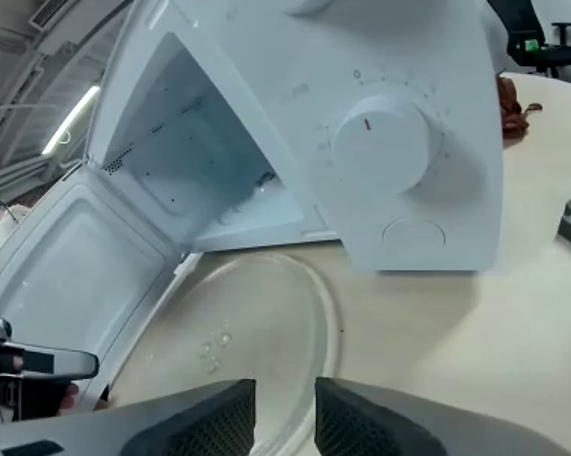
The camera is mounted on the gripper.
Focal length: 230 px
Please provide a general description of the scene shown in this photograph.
A white appliance with an open door and a round control dial stands on a pale table, tilted in the camera's view. A clear round plate lies on the table in front of it, and two dark, textured gripper fingers extend into the view from the lower edge. A lit ceiling fixture and part of a black chair are visible in the background.

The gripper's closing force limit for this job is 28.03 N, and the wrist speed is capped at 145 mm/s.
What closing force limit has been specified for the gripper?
28.03 N

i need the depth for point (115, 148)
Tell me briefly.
Depth: 0.279 m.

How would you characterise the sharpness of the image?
Somewhat soft, with fine details blurred

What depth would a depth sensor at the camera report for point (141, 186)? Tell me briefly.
Depth: 0.355 m.

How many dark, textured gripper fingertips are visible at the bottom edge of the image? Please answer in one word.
Two

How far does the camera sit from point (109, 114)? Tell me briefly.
I'd say 0.196 m.

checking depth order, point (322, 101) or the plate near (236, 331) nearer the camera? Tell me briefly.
The closer one is point (322, 101).

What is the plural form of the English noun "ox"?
The plural form of "ox" is "oxen".

